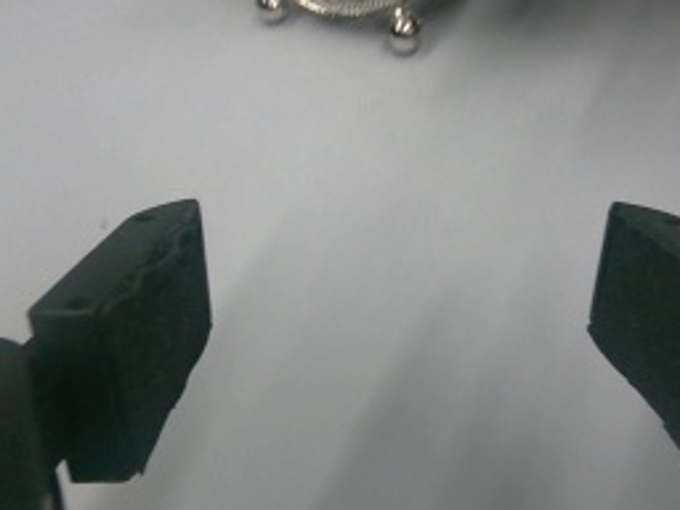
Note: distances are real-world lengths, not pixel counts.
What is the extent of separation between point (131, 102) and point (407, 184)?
111 millimetres

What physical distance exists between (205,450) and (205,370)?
0.067 feet

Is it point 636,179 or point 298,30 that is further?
point 298,30

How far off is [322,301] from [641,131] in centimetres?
10.5

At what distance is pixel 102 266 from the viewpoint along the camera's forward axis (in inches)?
3.32

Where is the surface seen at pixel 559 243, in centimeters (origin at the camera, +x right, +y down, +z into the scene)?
(5.8, -0.3, 14.9)

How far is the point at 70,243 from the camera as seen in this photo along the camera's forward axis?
0.181 m

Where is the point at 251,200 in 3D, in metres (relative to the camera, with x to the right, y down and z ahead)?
(-0.027, -0.016, 0.177)

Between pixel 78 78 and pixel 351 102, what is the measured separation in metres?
0.112

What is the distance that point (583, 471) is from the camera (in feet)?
0.385

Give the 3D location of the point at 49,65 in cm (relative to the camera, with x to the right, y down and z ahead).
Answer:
(-11.6, -7.6, 23.7)

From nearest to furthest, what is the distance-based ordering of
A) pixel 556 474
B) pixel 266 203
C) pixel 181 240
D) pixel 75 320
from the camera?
pixel 75 320 → pixel 181 240 → pixel 556 474 → pixel 266 203

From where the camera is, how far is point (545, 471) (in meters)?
0.119

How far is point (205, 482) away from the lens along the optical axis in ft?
0.431

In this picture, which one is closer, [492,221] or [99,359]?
[99,359]

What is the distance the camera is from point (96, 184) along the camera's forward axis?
193 millimetres

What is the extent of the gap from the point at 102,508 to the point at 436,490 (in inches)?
3.00

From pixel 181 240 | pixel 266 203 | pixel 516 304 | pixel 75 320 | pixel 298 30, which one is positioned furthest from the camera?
pixel 298 30

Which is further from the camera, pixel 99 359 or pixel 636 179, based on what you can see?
pixel 636 179

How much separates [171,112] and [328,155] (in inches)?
2.52

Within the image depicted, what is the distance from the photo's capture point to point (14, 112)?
0.223 metres

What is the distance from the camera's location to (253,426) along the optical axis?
0.137 meters

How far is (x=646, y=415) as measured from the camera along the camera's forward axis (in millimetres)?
121
